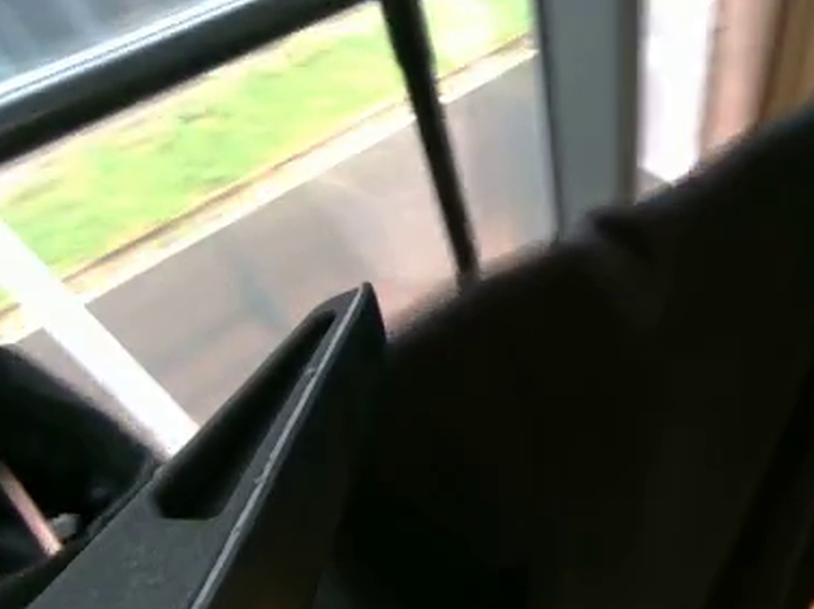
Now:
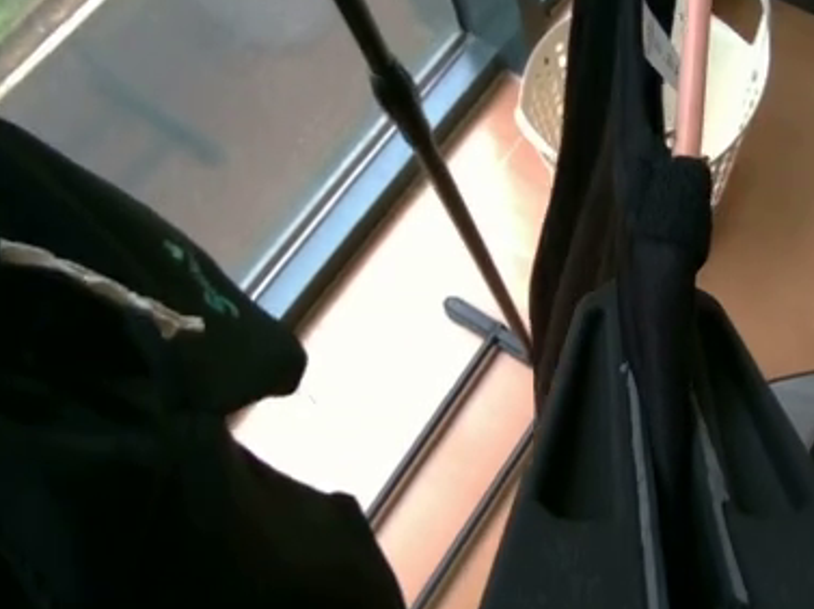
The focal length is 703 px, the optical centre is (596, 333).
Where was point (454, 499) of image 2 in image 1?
out of view
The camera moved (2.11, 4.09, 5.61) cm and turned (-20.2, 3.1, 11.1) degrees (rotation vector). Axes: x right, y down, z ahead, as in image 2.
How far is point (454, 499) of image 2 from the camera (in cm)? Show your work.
Match in image 1: out of view, so can't triangulate
Depth ≈ 125.7 cm
